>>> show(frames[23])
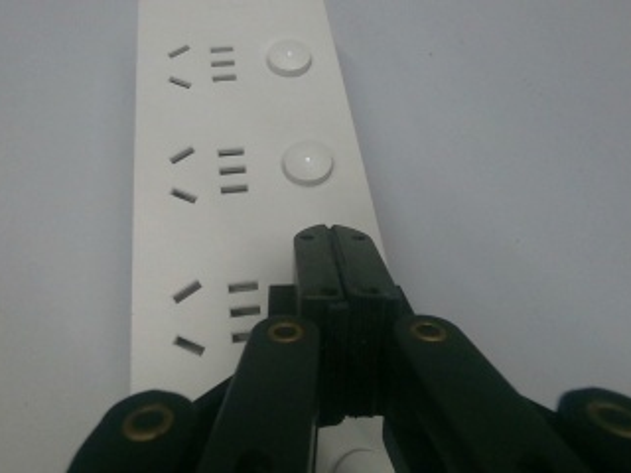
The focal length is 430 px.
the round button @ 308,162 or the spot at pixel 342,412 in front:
the spot at pixel 342,412
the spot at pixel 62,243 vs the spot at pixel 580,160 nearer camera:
the spot at pixel 62,243
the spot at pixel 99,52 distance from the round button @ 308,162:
121 mm
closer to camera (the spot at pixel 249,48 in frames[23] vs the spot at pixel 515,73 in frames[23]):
the spot at pixel 249,48 in frames[23]
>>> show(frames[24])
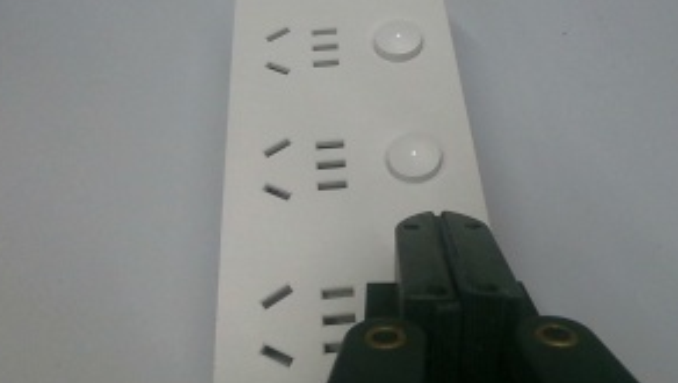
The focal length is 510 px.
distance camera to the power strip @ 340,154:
137 mm
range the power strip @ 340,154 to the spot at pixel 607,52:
124 mm
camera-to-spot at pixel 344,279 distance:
120 mm
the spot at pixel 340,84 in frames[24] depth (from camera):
149 mm
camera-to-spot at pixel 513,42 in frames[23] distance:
205 mm
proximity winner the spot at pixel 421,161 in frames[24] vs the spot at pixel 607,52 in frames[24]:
the spot at pixel 421,161 in frames[24]
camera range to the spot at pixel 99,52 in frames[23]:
179 mm
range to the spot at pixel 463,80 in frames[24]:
188 mm
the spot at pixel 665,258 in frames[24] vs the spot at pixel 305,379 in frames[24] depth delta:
39 mm
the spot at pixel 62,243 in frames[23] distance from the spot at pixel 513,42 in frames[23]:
211 mm
